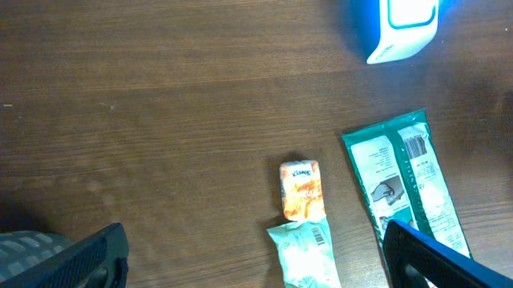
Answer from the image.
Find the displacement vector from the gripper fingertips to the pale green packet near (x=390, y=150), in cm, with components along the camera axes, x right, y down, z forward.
19.7, -2.4, 28.5
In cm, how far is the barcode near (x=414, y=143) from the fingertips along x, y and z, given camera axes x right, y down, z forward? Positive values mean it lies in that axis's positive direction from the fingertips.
23.6, -3.5, 29.2
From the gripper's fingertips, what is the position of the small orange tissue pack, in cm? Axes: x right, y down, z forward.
5.8, 0.5, 25.3
